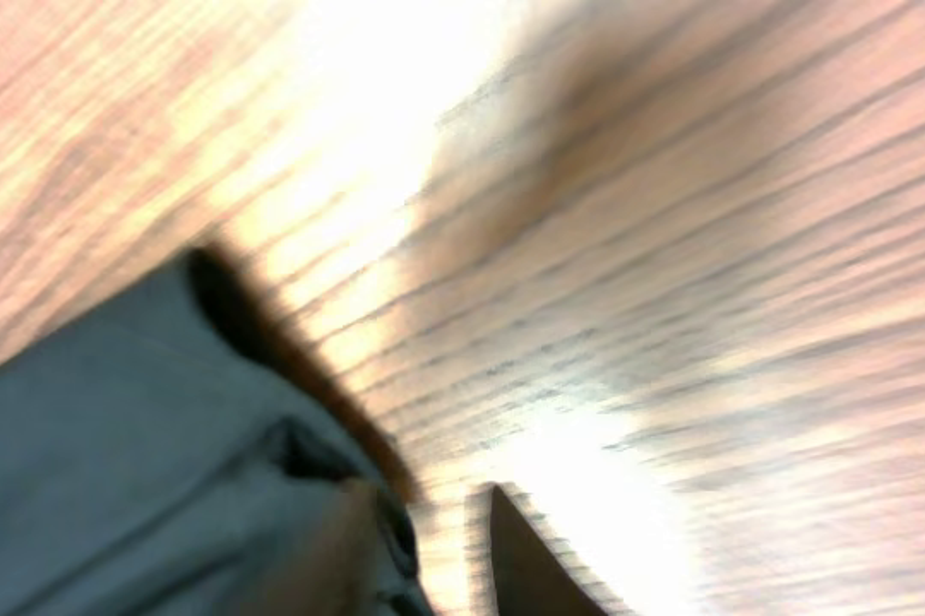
<question>the dark cloth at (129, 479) less than 10 cm from the end effector fingertips</question>
<answer>nope</answer>
